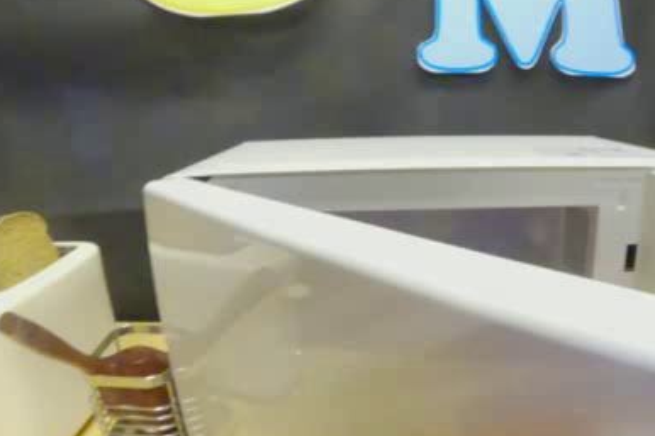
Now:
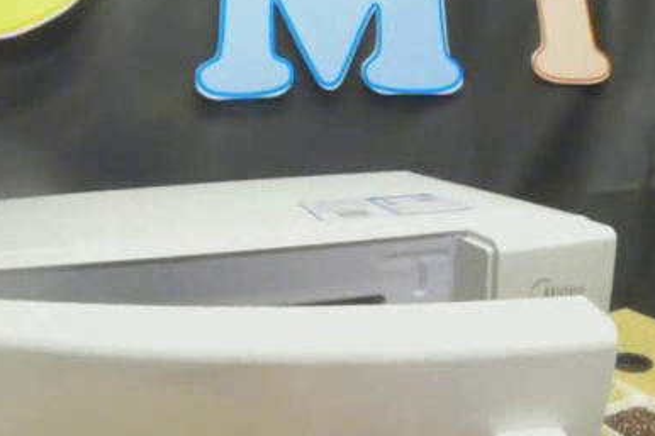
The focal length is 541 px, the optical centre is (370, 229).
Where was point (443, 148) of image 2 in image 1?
[620, 123]
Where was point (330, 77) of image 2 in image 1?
[526, 58]
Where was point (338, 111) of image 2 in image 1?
[532, 87]
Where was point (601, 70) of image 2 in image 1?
out of view
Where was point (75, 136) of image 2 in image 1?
[319, 97]
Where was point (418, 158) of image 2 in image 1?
[600, 130]
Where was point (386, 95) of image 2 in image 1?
[571, 76]
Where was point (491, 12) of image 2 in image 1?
out of view
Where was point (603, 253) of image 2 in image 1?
out of view
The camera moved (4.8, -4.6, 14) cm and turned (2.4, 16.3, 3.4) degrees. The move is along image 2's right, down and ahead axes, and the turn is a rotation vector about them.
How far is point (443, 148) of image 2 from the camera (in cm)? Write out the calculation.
In image 1: (620, 123)
Lens distortion: too large to triangulate
Estimated depth ≈ 73.3 cm
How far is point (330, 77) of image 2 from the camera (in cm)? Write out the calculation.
In image 1: (526, 58)
Lens distortion: too large to triangulate
Estimated depth ≈ 64.6 cm
